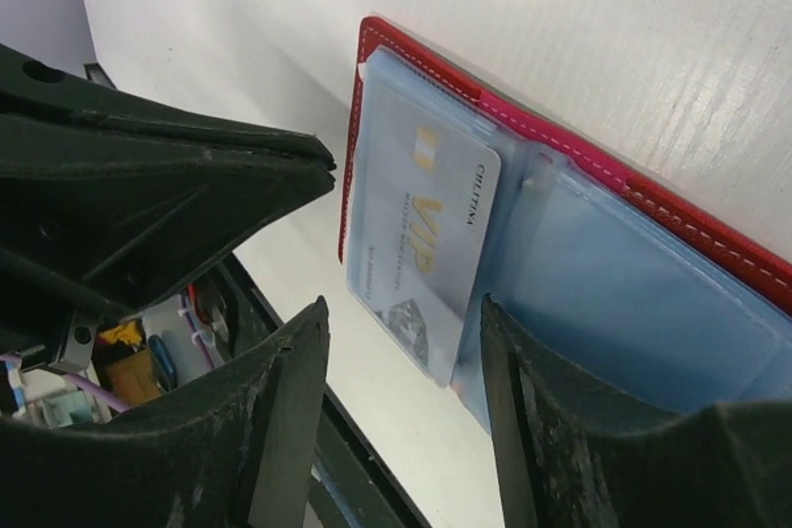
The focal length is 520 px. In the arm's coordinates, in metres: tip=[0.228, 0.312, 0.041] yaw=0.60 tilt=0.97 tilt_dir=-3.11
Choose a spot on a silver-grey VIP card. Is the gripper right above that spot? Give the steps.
Silver-grey VIP card: at (426, 174)
Spot straight below the gripper: (444, 297)
Error right in the image ≈ -0.008 m
Error up in the image ≈ 0.037 m
Image right, in the arm's axes = (cos(yaw), sin(yaw)) = (cos(0.60), sin(0.60)) = (0.825, 0.565)
Image up, in the arm's axes = (-sin(yaw), cos(yaw)) = (-0.565, 0.825)
Move = error right × image right + error up × image up = -0.008 × (0.825, 0.565) + 0.037 × (-0.565, 0.825) = (-0.028, 0.026) m
New position = tip + move = (0.228, 0.312) + (-0.028, 0.026) = (0.200, 0.338) m
Length of the move = √((-0.028)² + 0.026²) = 0.038 m
Lined up (within 0.02 m)? 0.038 ≥ 0.02, so no
